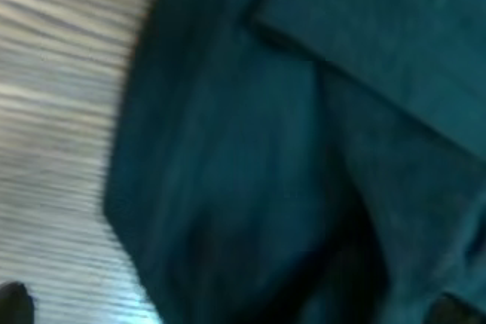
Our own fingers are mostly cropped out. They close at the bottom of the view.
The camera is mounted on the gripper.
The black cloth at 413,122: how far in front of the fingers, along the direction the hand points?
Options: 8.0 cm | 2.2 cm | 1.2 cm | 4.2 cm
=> 8.0 cm
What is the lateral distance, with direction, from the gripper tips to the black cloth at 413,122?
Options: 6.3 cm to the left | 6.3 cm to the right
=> 6.3 cm to the right
